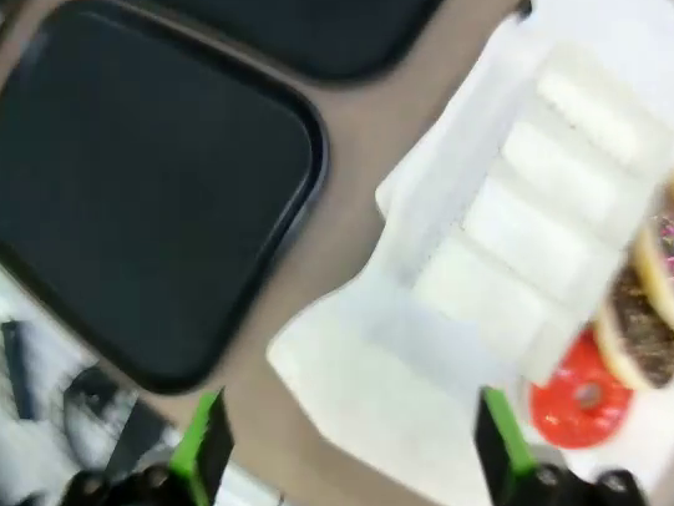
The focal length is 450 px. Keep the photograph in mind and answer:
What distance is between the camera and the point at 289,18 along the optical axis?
291 mm

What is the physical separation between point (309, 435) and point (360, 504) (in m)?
0.07

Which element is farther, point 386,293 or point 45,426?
point 45,426

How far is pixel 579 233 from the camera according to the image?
24.2 cm

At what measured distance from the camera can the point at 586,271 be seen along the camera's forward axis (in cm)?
23.8

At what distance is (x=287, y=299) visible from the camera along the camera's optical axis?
0.29 meters

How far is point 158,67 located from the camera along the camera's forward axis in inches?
11.63

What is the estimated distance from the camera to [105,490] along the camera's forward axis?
8.5 cm

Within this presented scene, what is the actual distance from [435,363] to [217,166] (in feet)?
0.61

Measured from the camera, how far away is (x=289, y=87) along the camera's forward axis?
0.29 meters

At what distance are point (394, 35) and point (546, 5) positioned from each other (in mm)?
110

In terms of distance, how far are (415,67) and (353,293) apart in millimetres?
152

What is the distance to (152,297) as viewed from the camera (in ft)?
0.96

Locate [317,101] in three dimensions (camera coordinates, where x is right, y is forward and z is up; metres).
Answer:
(-0.013, 0.293, 0.101)

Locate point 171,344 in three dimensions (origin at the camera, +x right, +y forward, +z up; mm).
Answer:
(-113, 291, -62)

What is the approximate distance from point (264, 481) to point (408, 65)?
309 mm

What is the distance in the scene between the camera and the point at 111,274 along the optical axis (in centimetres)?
29.5

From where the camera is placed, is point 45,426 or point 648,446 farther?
point 45,426

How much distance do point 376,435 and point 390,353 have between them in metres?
0.05

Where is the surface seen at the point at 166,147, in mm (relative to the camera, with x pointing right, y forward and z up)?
(-116, 292, 73)
